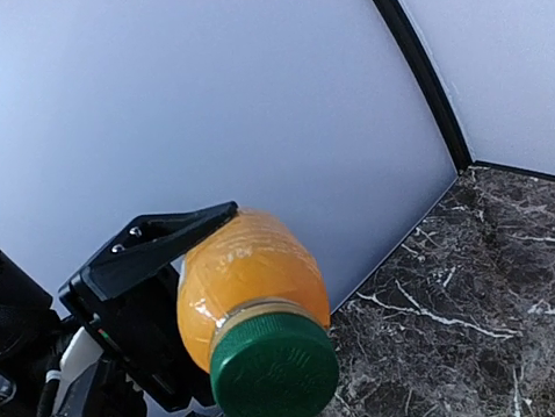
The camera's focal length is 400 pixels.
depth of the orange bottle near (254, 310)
0.122 m

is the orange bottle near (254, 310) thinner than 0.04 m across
No

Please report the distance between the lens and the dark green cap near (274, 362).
0.111 m

